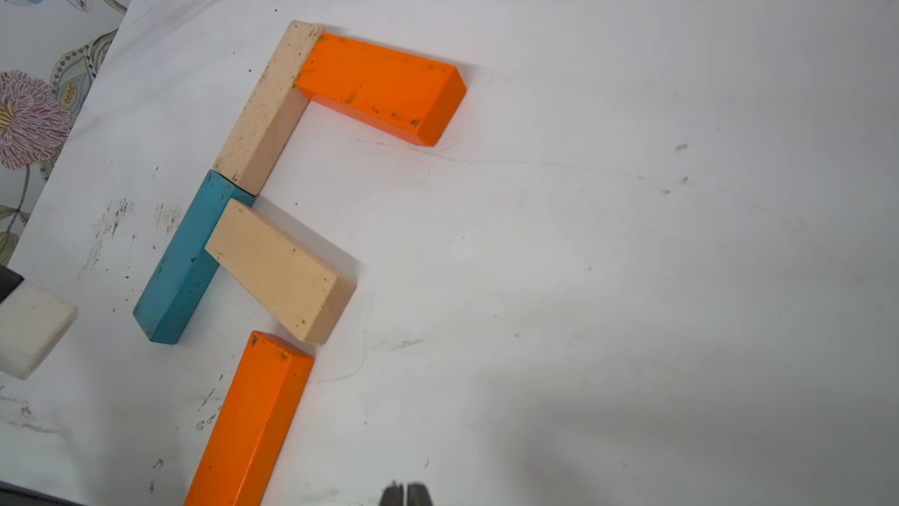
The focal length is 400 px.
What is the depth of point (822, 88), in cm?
10.7
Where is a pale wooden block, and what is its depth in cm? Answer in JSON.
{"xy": [262, 129], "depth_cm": 20.5}
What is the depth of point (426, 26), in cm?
18.5
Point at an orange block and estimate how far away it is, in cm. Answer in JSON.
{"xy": [243, 449], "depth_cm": 15.8}
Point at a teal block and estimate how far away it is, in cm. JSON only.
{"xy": [187, 266], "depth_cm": 20.8}
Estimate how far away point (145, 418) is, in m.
0.215
